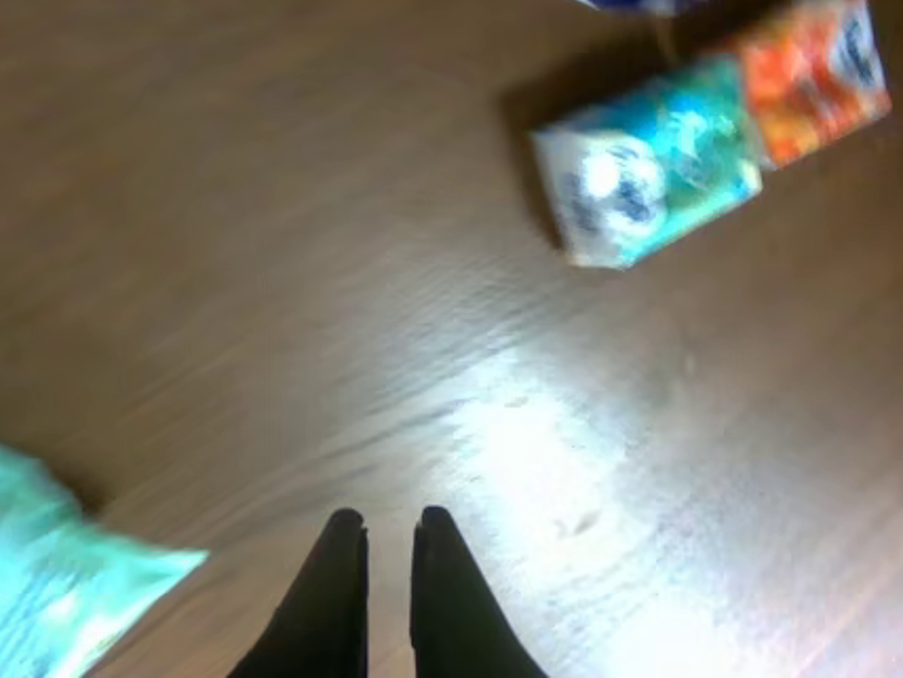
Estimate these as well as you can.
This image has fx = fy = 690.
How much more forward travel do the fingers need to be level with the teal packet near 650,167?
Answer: Around 171 millimeters
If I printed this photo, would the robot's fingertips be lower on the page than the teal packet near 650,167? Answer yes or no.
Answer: Yes
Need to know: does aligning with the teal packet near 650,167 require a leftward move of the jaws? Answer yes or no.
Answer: No
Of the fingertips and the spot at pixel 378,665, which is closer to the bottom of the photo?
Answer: The spot at pixel 378,665
